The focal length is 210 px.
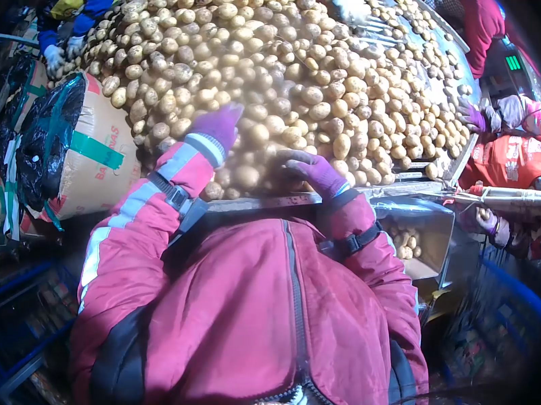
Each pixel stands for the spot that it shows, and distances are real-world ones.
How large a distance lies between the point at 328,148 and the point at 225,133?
9.78 inches

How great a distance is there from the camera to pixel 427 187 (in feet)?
1.588

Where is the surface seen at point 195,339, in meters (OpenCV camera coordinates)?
(-0.062, 0.120, 0.143)

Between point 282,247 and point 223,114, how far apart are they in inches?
12.45

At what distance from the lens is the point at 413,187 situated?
48.5cm

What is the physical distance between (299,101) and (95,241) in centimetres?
48.9

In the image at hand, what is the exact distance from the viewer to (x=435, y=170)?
19.66 inches

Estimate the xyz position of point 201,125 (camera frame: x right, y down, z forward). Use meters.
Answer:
(-0.148, -0.171, 0.417)

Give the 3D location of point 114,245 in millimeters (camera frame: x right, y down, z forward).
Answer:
(-199, 55, 209)

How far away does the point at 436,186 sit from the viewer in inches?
19.04

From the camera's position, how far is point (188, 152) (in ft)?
1.032

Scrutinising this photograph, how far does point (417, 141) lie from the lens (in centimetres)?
47.3

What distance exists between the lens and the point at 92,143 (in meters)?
0.310

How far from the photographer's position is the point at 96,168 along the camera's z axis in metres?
0.334

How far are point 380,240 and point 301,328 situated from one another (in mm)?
267

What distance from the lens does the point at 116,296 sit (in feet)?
0.531

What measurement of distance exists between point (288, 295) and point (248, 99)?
435mm

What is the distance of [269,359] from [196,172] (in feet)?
0.957
